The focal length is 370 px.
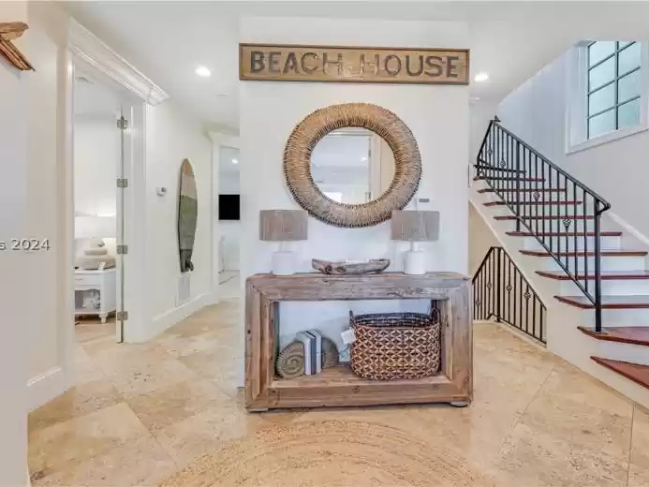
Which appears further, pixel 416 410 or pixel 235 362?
pixel 235 362

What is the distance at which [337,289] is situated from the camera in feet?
7.28

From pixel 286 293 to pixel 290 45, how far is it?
5.46 feet

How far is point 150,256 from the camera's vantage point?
3912mm

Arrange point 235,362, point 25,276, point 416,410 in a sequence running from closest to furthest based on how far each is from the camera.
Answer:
point 25,276 < point 416,410 < point 235,362

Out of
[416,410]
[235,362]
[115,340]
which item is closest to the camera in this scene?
[416,410]

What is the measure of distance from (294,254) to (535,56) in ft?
8.73

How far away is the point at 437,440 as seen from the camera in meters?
1.91

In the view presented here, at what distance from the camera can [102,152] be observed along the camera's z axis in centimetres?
512

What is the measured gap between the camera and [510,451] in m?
1.80

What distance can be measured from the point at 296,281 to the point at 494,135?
3.90 meters

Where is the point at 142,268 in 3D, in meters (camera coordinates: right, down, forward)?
(-1.77, 0.24, 3.77)

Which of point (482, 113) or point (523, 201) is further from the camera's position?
point (482, 113)

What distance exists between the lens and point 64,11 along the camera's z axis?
2.53 meters

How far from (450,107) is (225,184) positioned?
6.91m

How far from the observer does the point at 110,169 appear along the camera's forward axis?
513 cm

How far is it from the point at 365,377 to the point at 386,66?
81.4 inches

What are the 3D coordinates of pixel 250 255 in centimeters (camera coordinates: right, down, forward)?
(-50, 8, 259)

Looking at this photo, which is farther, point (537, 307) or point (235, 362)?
point (537, 307)

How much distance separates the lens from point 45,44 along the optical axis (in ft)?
7.96

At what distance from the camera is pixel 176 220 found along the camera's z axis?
453cm

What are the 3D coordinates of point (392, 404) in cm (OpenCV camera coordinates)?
(43, 99, 228)

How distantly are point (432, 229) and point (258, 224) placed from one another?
1.16 metres
